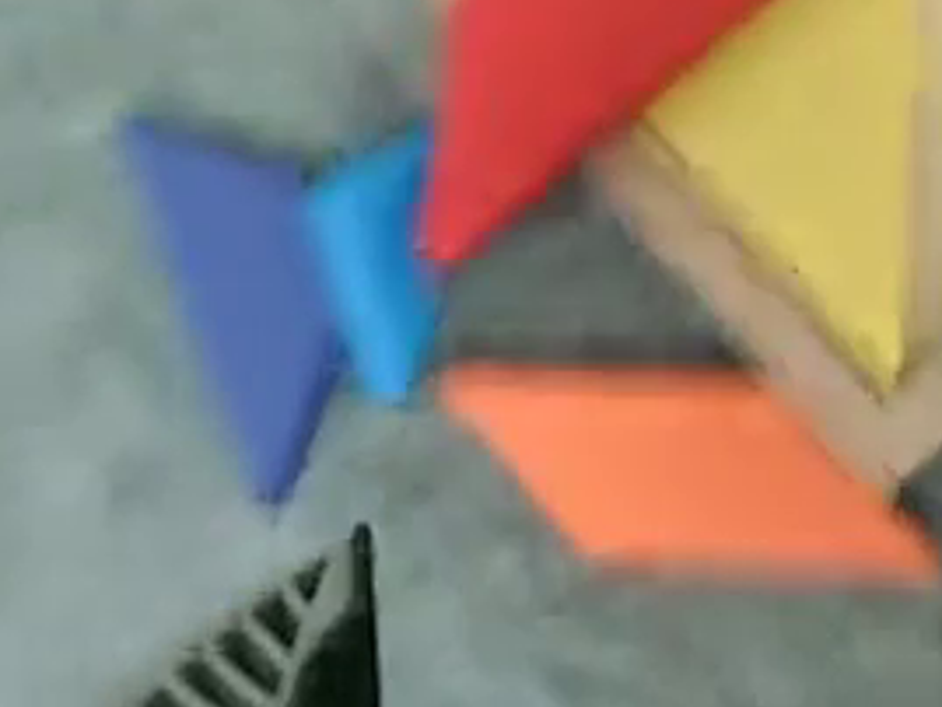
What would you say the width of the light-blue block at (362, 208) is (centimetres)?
1.5 centimetres.
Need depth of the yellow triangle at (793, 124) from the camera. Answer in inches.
8.9 inches.
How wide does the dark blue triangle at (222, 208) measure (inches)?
0.8 inches.
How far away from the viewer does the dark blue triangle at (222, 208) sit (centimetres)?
24.4 centimetres.
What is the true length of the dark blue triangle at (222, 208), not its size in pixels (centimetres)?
5.0 centimetres.
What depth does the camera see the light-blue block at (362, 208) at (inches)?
9.2 inches.
